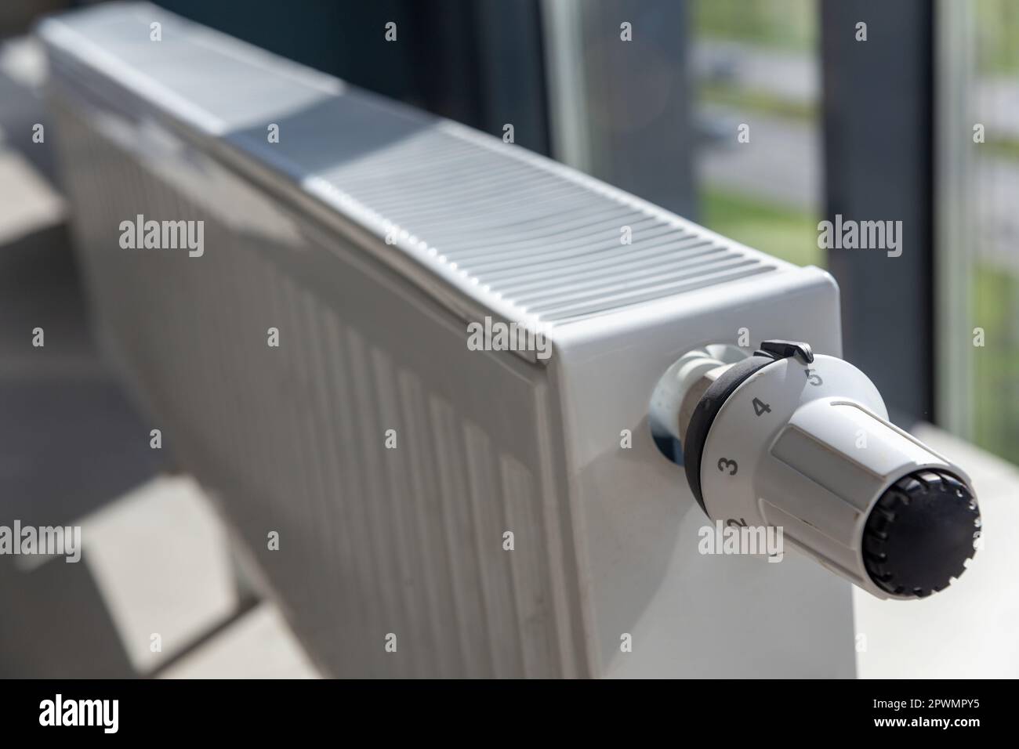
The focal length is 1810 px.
Give me the width of the thermostatic radiator valve, please.
A) 30 millimetres B) 44 millimetres
B
Please work out how wide the black ribbed cap is.
A) 48 millimetres B) 33 millimetres C) 23 millimetres
B
how long is the thermostatic radiator valve actually, not in the image
A) 166 millimetres B) 51 millimetres C) 28 millimetres D) 92 millimetres
D
Could you tell me how far apart the black ribbed cap seen at 920,533 and the black ring on knob seen at 709,414 really are?
A) 66 millimetres B) 40 millimetres
A
